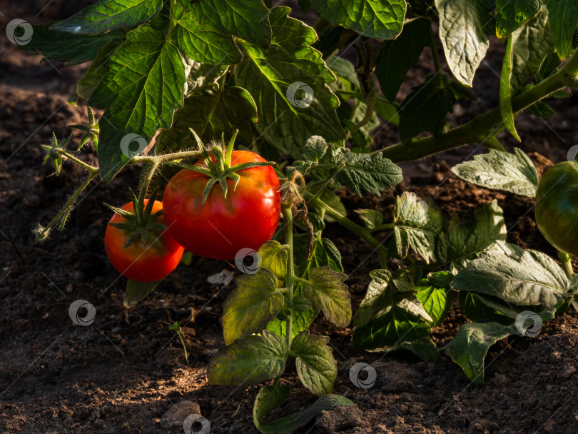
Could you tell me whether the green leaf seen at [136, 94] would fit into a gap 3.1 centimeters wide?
nope
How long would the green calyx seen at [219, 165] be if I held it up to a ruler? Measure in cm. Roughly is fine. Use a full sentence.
From one end to the other, the green calyx seen at [219, 165] is roughly 6 centimeters.
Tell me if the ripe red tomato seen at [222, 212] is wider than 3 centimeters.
yep
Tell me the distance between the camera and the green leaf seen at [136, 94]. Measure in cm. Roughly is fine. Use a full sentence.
The camera is separated from the green leaf seen at [136, 94] by 58 centimeters.
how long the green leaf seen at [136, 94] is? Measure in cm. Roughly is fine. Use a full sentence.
Taking its longest dimension, the green leaf seen at [136, 94] measures about 10 centimeters.
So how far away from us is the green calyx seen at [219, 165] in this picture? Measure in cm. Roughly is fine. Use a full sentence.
The green calyx seen at [219, 165] lies at roughly 58 centimeters from the camera.
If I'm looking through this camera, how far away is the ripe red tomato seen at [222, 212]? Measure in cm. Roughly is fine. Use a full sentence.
Measured from the camera, the ripe red tomato seen at [222, 212] is 57 centimeters away.
